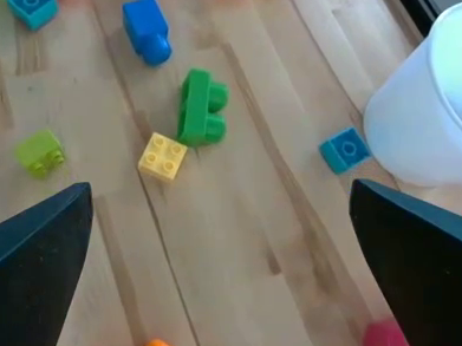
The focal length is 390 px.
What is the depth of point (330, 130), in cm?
38.2
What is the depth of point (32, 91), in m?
0.35
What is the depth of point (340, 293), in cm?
32.7
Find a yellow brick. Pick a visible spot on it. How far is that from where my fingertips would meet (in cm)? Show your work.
Where the fingertips would meet: pixel (233, 203), depth: about 10.9 cm
Yellow brick: pixel (163, 156), depth: about 32.4 cm
Forward = object depth - fingertip depth = 32.4 - 10.9 = 21.5 cm
Right of the fingertips: about -3.8 cm
Down from the fingertips: about -0.3 cm
Total distance = sqrt(forward^2 + right^2 + down^2) = sqrt(21.5^2 + (-3.8)^2 + (-0.3)^2) = 21.8 cm
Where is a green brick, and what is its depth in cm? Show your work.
Location: (205, 93)
Edges: (200, 144), (207, 72)
Apparent size = sqrt((207 - 200)^2 + (144 - 72)^2) = 72 px
Actual size: about 6.4 cm
Distance = focal length * actual size / apparent size = 390 * 6.4 / 72 = 34.7 cm
